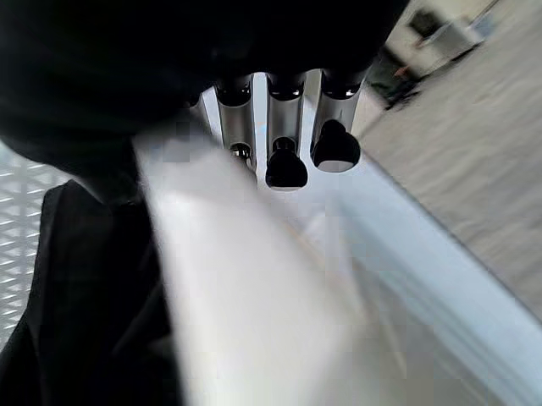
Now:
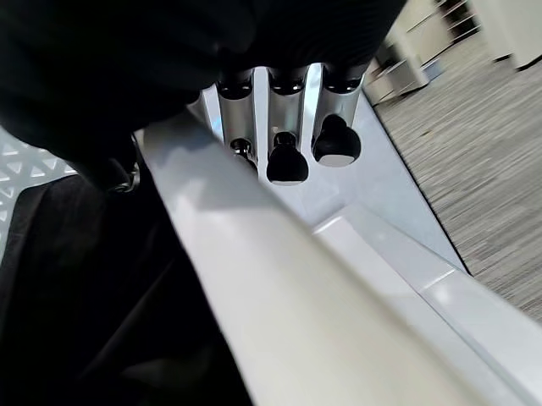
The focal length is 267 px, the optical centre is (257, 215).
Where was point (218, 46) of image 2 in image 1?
on the gripper
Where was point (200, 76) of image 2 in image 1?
on the gripper
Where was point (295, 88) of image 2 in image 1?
on the gripper
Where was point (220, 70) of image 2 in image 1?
on the gripper
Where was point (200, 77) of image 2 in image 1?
on the gripper
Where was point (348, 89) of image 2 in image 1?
on the gripper
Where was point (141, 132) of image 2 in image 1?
on the gripper
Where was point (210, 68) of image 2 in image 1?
on the gripper
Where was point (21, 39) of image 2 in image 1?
on the gripper
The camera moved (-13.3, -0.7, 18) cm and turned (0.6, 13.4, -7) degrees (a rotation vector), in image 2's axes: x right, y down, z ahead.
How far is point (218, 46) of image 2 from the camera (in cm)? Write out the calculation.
In image 1: it moves with the camera, so can't triangulate
Estimated depth ≈ 6.0 cm
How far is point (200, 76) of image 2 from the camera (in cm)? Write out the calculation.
In image 1: it moves with the camera, so can't triangulate
Estimated depth ≈ 6.6 cm
